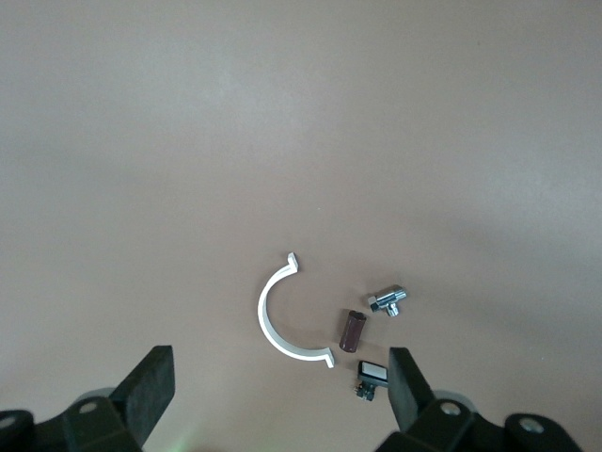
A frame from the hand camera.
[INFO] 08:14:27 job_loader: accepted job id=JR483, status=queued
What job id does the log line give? The job id is JR483.
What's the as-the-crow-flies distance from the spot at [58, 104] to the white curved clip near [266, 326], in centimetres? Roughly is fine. About 49 cm apart.
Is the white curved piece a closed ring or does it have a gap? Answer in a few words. It has a gap
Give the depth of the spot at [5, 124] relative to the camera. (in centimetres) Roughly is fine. 60 cm.
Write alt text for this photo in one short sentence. A white curved piece and three small parts lie on a plain pale surface near two black gripper fingers.
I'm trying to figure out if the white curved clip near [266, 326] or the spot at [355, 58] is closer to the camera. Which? Should be the spot at [355, 58].
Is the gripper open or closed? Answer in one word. Open
